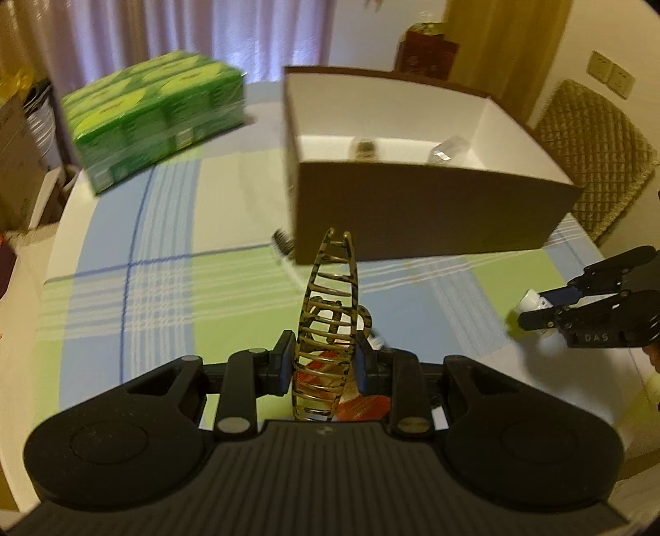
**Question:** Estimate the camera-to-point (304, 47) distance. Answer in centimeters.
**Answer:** 120.7

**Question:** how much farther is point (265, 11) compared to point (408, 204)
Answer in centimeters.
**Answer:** 75.8

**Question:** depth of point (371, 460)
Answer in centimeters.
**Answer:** 5.0

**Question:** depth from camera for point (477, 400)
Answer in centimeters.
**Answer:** 6.5

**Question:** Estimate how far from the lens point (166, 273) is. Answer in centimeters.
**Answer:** 27.6

